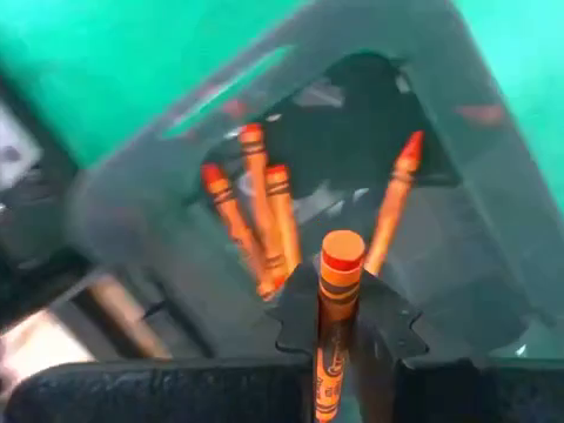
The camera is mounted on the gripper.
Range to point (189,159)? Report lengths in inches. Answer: Around 7.7 inches.
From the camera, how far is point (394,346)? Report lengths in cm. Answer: Around 6.1 centimetres.
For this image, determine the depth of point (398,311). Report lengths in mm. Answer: Around 74 millimetres.
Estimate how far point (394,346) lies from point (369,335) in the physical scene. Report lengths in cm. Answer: Around 0.8 centimetres.
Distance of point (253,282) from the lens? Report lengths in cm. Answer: Around 20.5 centimetres.
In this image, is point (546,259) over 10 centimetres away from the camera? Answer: Yes.
